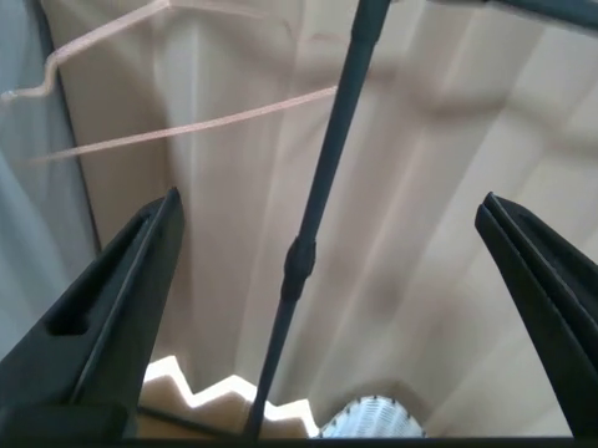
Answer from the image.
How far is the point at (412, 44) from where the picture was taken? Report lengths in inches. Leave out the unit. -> 19.1
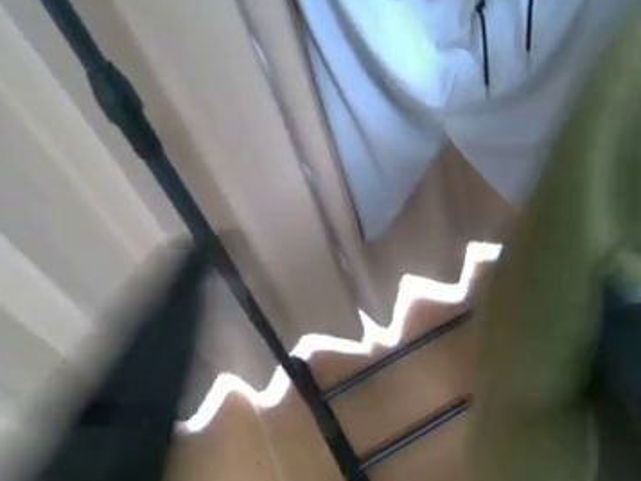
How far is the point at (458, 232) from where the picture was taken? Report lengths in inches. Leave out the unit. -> 45.1
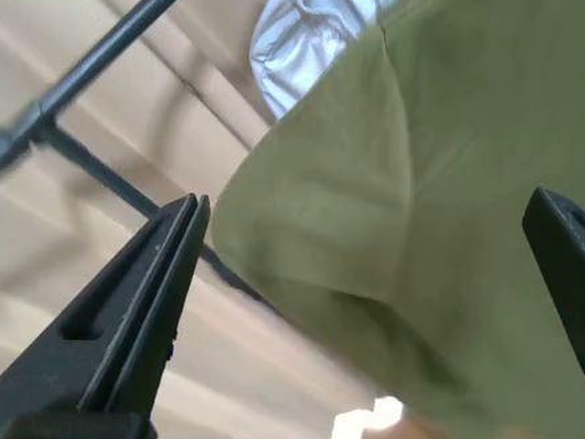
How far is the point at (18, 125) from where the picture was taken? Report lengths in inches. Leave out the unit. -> 18.2
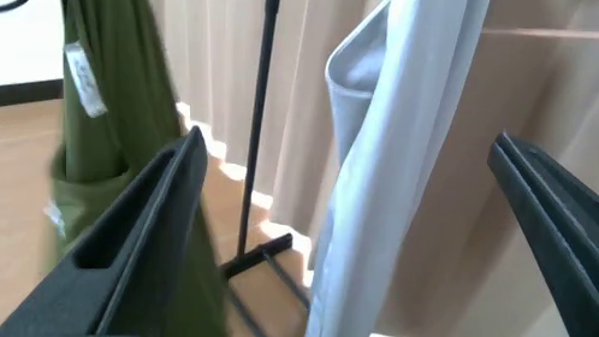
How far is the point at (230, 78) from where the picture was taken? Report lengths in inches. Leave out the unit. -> 45.2
